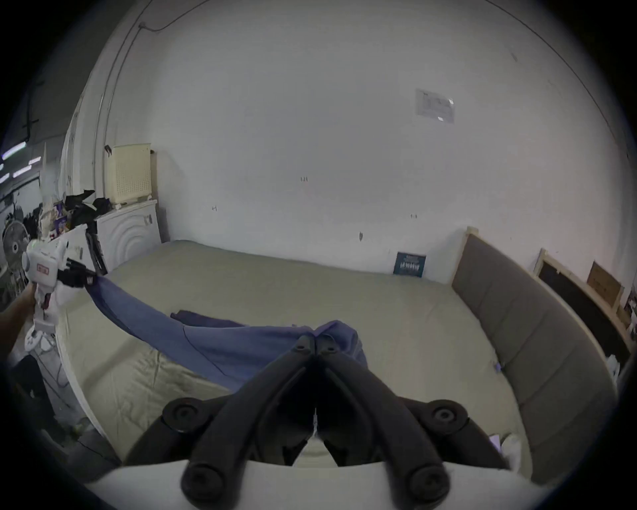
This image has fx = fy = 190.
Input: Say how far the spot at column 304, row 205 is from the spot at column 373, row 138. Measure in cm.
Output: roughly 51.4cm
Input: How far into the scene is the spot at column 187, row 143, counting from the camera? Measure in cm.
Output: roughly 100.6cm
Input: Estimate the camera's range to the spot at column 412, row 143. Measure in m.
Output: roughly 0.775m
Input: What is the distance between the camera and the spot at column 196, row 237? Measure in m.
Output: roughly 1.269m
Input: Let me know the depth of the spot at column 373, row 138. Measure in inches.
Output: roughly 32.0in
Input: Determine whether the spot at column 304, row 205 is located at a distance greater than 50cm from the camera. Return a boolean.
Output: true
